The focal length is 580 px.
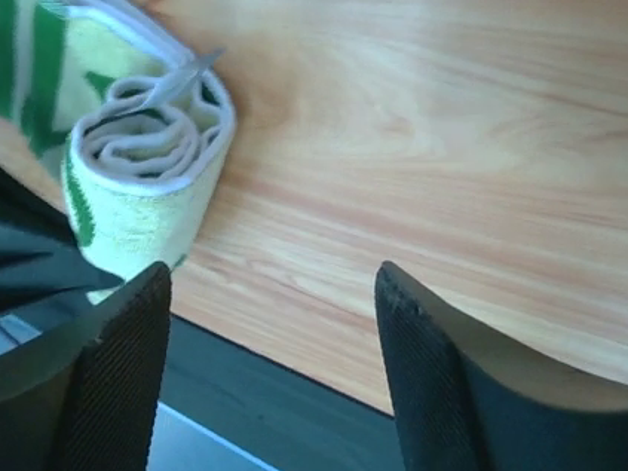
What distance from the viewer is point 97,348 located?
88 mm

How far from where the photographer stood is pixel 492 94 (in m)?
0.170

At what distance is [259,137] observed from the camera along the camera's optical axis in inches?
9.12

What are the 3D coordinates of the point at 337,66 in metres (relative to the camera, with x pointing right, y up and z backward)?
(0.008, 0.057, -0.191)

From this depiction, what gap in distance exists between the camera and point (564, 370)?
3.27 inches

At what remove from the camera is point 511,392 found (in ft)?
0.224

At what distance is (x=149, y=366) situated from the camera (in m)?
0.120

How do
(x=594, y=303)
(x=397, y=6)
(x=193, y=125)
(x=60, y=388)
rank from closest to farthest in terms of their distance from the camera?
(x=60, y=388), (x=397, y=6), (x=594, y=303), (x=193, y=125)

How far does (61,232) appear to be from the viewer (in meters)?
0.258

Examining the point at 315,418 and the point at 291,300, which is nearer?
the point at 291,300

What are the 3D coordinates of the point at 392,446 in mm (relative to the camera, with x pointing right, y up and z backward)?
(41, -112, -318)

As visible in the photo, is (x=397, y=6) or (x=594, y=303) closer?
(x=397, y=6)

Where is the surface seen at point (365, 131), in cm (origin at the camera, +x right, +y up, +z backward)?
(1.8, 3.7, -20.2)

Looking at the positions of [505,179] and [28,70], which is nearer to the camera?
[505,179]

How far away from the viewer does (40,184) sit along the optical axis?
0.361 meters

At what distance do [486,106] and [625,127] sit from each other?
3.7cm

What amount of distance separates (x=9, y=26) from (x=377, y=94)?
191mm

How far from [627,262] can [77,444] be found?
0.166m

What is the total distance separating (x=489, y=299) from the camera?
0.221 meters

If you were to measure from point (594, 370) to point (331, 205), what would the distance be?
0.113 metres

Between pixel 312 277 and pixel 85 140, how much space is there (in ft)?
0.384

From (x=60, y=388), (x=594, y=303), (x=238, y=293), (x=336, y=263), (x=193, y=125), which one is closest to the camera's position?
(x=60, y=388)

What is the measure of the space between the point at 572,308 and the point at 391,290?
0.103m
